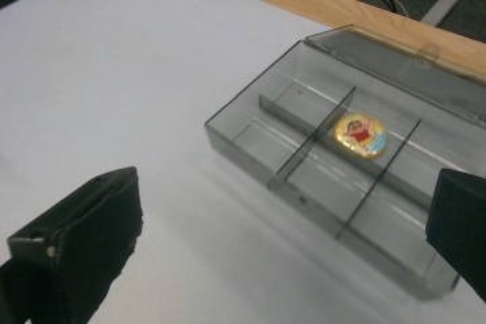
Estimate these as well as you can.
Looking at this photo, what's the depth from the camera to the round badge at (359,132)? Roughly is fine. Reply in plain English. Somewhere near 25 cm.
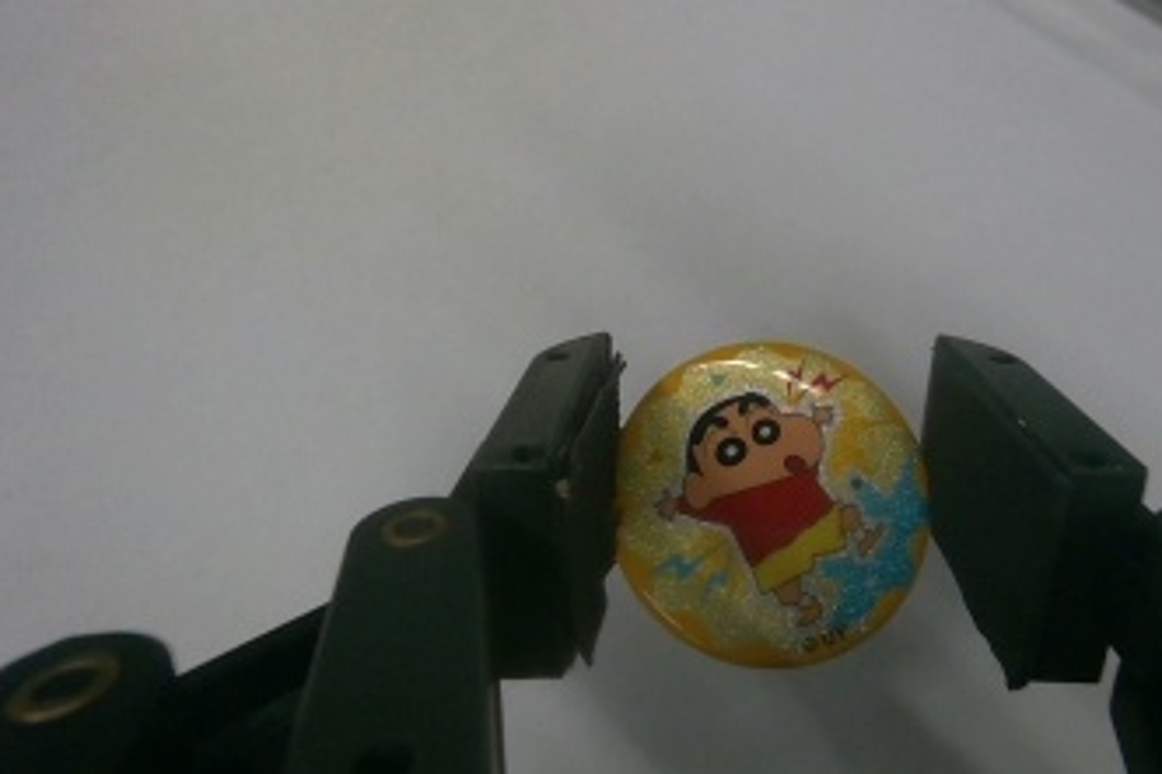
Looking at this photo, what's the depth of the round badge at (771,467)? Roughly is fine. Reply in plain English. Somewhere near 9 cm.
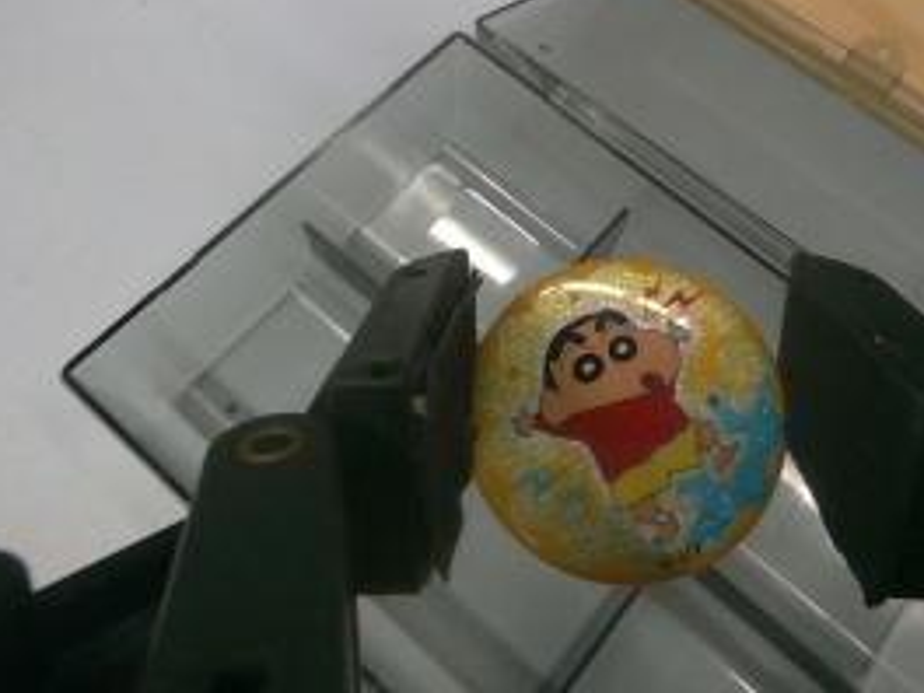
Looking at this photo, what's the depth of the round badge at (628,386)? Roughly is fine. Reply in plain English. Somewhere near 9 cm.
